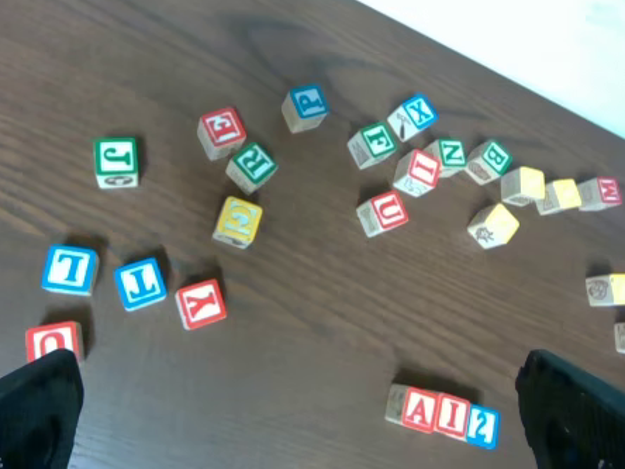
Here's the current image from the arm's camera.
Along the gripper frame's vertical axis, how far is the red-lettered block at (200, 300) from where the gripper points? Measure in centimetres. Move the gripper 13.1 cm down.
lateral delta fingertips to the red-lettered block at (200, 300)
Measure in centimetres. Close to 7.0 cm to the left.
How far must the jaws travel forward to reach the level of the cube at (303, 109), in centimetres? The cube at (303, 109): 33.1 cm.
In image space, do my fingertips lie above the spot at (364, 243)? No.
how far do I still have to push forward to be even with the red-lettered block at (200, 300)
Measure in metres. Still 0.203 m.
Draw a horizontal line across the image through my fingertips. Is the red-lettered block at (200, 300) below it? No.
